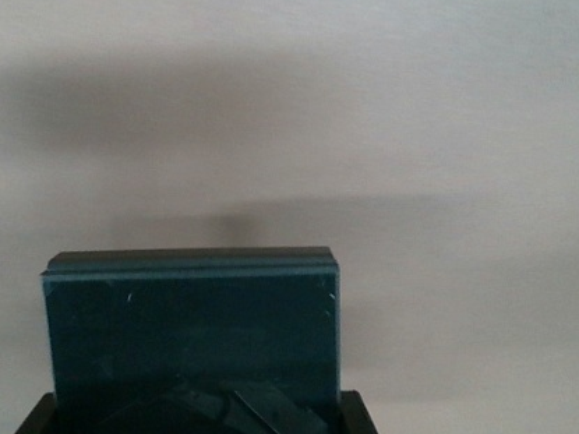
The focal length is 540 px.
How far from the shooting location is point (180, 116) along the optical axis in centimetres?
17.2

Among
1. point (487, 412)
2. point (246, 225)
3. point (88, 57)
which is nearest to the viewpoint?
point (88, 57)

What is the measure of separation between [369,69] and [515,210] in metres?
0.070

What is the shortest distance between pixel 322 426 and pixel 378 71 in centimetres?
10.6

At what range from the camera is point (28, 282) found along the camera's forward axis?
188mm

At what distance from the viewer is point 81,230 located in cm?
18.3

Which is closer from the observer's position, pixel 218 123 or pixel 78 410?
pixel 78 410

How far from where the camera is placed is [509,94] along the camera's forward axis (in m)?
0.176

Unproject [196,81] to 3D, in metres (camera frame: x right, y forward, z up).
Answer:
(-0.030, 0.169, 0.043)

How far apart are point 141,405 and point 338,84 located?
0.110 meters

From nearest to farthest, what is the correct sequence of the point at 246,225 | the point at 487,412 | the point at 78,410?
the point at 78,410 → the point at 246,225 → the point at 487,412

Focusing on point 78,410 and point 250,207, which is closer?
point 78,410

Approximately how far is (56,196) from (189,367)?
0.286 feet

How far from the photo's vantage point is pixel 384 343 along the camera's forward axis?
20.3 centimetres

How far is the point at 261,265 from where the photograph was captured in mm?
125

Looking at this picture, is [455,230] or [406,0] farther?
[455,230]

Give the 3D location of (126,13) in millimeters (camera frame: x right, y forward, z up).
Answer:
(-50, 161, 63)

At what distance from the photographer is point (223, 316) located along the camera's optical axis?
4.92 inches

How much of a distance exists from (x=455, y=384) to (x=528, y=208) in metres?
0.072

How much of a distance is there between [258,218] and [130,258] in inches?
2.56

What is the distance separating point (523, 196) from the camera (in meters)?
0.188

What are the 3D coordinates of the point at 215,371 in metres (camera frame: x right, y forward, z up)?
(-0.018, 0.128, -0.037)

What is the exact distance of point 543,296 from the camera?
0.658 feet
